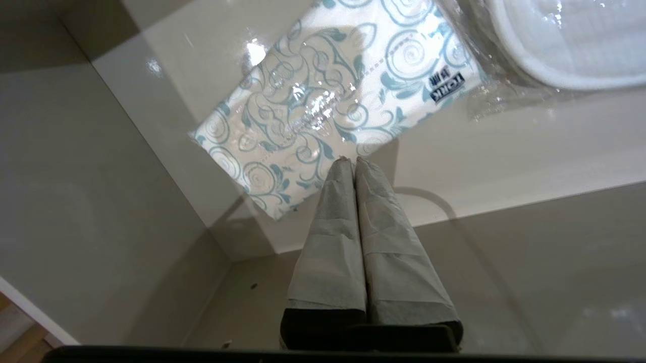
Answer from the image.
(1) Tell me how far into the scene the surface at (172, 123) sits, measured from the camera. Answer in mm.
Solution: Approx. 292 mm
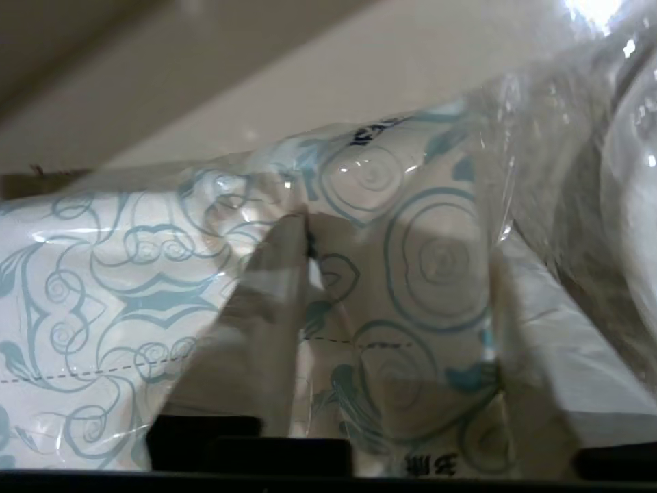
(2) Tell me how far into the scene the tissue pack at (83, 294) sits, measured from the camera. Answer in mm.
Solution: Approx. 163 mm
